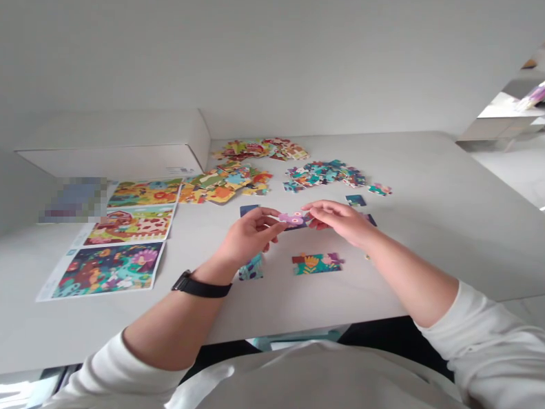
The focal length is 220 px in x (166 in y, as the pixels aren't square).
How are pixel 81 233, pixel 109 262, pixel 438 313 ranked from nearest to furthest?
pixel 438 313 → pixel 109 262 → pixel 81 233

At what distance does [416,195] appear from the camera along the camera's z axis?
20.49 inches

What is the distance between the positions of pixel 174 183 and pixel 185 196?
0.078 metres

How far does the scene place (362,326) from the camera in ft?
1.777

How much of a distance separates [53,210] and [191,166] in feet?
1.069

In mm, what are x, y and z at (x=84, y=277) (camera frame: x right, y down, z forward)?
(-345, 180, 445)

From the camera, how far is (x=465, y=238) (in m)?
0.419

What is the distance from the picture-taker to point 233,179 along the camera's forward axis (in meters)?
0.585

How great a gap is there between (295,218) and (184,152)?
403 millimetres

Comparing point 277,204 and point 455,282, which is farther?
point 277,204

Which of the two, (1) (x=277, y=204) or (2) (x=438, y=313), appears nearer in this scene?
(2) (x=438, y=313)

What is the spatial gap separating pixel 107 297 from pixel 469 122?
1210 mm

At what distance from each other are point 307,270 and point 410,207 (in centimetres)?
32.4

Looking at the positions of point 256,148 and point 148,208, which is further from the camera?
point 256,148

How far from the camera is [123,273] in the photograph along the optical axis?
43.9cm

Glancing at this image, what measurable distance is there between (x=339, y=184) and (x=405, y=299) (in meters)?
0.370

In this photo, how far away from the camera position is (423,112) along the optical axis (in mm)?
720

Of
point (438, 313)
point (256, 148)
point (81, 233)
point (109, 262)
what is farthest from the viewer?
point (256, 148)

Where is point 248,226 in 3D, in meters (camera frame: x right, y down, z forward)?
(-0.039, 0.049, 0.374)

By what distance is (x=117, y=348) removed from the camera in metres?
0.280

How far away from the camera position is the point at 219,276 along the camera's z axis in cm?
33.1

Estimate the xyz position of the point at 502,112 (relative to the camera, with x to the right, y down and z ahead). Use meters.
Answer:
(1.974, -1.048, 1.649)

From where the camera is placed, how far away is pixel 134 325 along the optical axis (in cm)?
30.1
